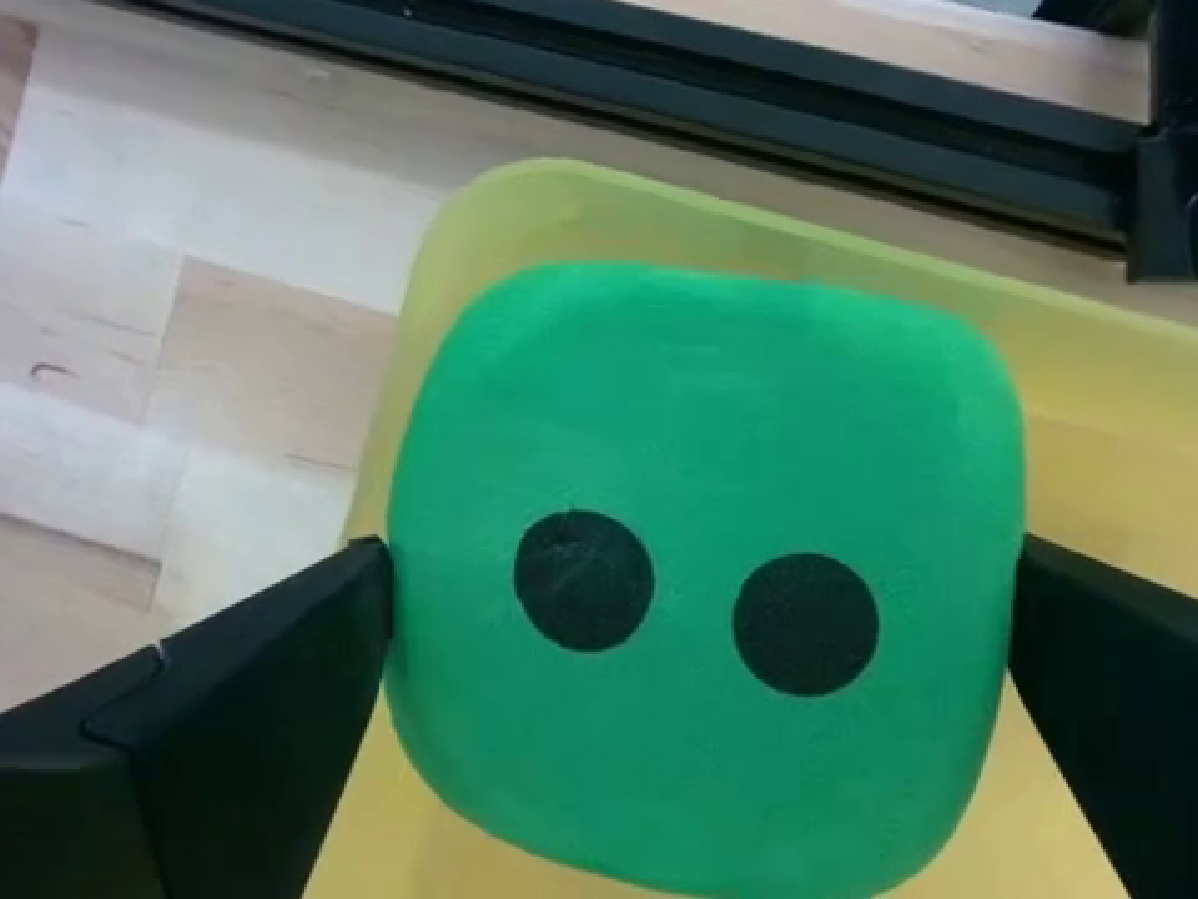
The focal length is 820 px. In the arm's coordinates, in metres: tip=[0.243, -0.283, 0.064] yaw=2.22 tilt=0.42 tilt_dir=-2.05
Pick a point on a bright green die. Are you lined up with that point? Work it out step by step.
Bright green die: at (700, 613)
Spot straight below the gripper: (714, 586)
Error right in the image ~ 0.000 m
Error up in the image ~ -0.001 m
Image right, in the arm's axes = (cos(yaw), sin(yaw)) = (cos(2.22), sin(2.22)) = (-0.605, 0.797)
Image up, in the arm's axes = (-sin(yaw), cos(yaw)) = (-0.797, -0.605)
Move = error right * image right + error up * image up = 0.000 * (-0.605, 0.797) + (-0.001) * (-0.797, -0.605) = (0.001, 0.001) m
New position = tip + move = (0.243, -0.283) + (0.001, 0.001) = (0.244, -0.282) m
Distance to move = sqrt(0.001**2 + 0.001**2) = 0.001 m
Lined up (within 0.02 m)? 0.001 < 0.02, so yes
